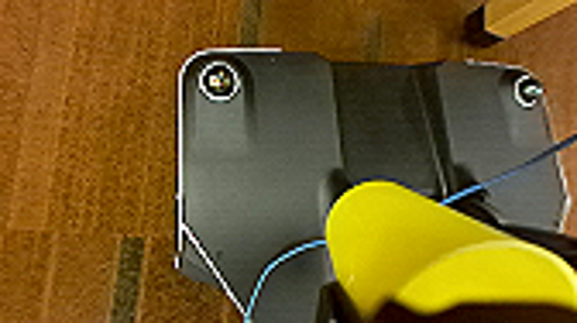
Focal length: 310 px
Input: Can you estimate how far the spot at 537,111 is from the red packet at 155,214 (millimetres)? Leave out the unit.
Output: red packet not visible
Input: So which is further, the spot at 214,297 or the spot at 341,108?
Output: spot at 214,297
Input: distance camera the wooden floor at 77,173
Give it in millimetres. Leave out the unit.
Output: 643
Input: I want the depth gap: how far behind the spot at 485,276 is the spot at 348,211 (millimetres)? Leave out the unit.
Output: 85
